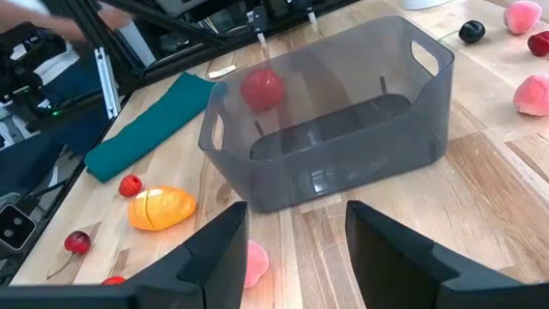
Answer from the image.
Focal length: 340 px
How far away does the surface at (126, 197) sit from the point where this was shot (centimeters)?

Approx. 40.0 cm

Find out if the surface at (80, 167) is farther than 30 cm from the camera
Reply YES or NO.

YES

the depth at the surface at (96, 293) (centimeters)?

Approx. 3.5 cm

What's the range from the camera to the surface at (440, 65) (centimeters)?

Approx. 24.8 cm

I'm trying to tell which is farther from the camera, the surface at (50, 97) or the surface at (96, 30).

The surface at (50, 97)

